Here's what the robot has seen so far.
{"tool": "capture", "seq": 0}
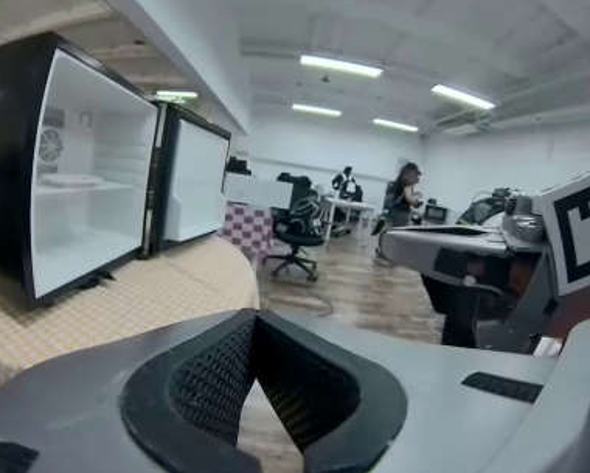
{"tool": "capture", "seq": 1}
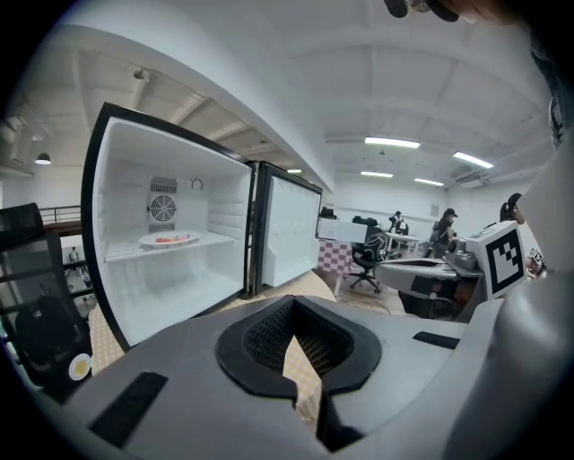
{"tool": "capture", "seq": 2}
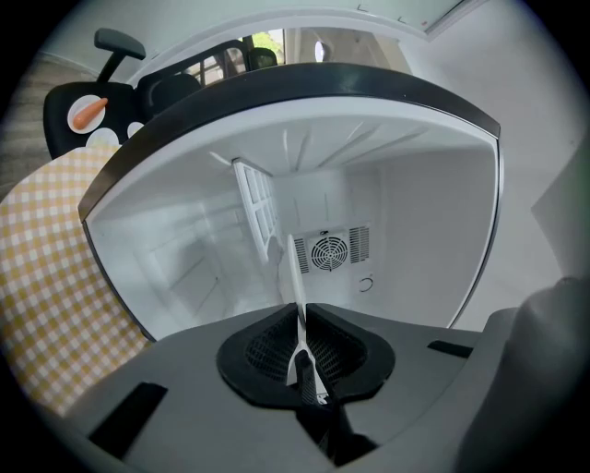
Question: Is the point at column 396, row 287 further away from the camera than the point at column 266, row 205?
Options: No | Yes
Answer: Yes

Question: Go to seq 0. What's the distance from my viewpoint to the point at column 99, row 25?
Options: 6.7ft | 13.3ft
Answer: 6.7ft

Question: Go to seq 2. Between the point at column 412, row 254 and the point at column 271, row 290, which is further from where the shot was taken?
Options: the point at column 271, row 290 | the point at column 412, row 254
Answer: the point at column 271, row 290

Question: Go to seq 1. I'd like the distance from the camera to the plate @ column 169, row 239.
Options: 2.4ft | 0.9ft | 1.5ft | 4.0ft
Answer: 0.9ft

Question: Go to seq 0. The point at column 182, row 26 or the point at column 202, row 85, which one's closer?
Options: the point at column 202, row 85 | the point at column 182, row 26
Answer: the point at column 182, row 26

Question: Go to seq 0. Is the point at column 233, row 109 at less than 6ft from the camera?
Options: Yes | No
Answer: No

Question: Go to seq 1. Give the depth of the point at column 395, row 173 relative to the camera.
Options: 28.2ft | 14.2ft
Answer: 14.2ft

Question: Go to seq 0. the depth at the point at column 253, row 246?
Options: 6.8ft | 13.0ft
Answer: 6.8ft

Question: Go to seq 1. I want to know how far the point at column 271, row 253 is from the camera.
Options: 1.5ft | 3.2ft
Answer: 1.5ft

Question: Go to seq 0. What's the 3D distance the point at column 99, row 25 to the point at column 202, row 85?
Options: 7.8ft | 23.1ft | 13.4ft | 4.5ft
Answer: 7.8ft

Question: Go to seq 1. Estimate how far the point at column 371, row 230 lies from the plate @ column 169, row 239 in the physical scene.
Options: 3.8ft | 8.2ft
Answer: 8.2ft

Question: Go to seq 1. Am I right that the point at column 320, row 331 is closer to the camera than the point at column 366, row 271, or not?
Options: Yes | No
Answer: Yes

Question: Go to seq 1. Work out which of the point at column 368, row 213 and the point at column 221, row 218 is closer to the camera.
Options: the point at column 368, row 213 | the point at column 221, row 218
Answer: the point at column 221, row 218

